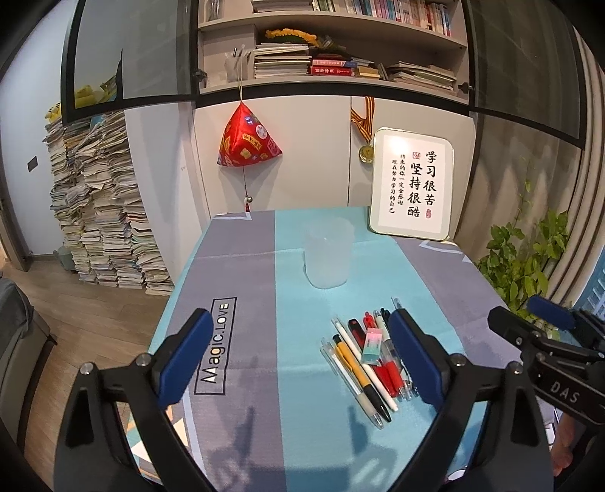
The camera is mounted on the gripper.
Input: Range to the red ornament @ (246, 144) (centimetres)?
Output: About 56.5 cm.
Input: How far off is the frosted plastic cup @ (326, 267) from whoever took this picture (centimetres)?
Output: About 34.1 cm.
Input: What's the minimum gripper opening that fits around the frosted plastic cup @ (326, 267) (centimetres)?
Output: About 7.0 cm.
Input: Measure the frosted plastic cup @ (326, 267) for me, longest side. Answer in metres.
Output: About 0.110 m.
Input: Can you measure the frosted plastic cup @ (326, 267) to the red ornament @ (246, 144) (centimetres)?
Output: About 42.2 cm.
